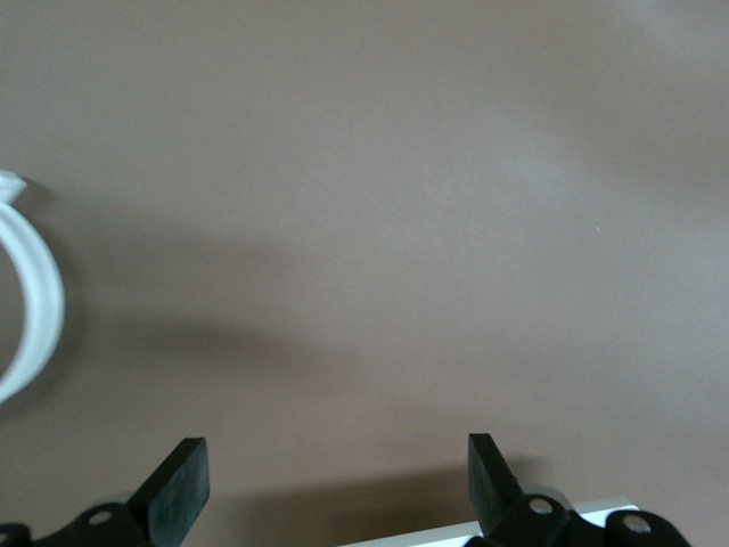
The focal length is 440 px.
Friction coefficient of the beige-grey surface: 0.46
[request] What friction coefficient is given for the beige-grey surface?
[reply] The friction coefficient given for the surface is 0.46.
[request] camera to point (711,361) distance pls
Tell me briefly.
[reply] Point (711,361) has a depth from the camera of 15.5 inches.
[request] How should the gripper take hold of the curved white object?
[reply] Gently, by its rim
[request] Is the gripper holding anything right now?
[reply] No, the gripper's fingers are open with nothing visible between their tips.
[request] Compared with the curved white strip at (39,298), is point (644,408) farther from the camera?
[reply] yes
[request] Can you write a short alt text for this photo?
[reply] Black gripper fingers above a plain beige-grey surface, with white objects partly in view at the edges.
